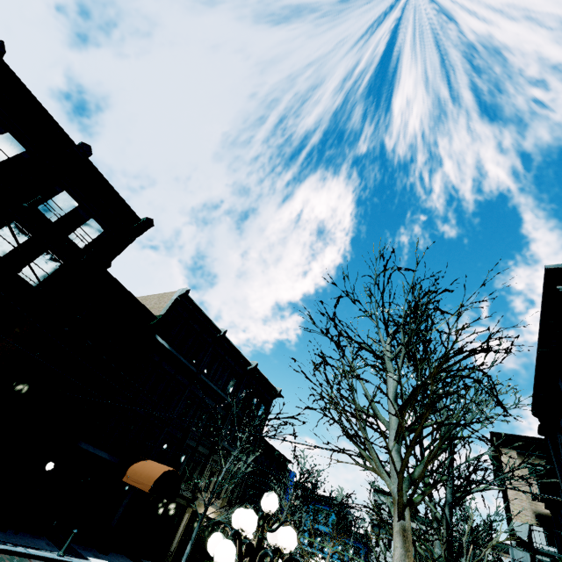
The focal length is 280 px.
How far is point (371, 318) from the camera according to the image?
7.43 meters

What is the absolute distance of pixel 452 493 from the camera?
11.2 metres

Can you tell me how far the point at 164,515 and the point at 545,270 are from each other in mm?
23854

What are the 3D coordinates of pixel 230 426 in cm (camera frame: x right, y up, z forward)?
(-428, -1232, 2383)

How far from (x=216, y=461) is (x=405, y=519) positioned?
70.4 ft

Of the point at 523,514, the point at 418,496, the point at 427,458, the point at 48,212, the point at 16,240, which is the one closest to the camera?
the point at 16,240

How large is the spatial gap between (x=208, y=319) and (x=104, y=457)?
10523 millimetres

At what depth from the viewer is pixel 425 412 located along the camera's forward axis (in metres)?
4.48

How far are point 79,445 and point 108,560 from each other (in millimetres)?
5705

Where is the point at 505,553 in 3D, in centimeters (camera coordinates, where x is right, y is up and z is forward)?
(2767, -3363, 3466)

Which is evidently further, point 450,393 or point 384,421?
point 384,421

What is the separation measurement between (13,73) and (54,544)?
72.6 ft

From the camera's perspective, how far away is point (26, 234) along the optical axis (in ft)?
45.3

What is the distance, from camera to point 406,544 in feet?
13.9

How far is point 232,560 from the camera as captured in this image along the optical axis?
3.08 metres

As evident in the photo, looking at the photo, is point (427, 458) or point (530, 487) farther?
point (530, 487)

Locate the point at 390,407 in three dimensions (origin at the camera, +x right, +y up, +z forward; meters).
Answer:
(2.25, -2.61, 5.78)

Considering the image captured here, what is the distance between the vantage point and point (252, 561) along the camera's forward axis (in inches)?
136

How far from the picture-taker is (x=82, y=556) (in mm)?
12992

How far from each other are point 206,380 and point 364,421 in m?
19.4

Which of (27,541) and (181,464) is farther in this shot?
(181,464)

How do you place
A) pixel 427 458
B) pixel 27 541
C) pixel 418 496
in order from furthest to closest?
pixel 27 541
pixel 418 496
pixel 427 458

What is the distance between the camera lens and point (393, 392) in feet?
19.4
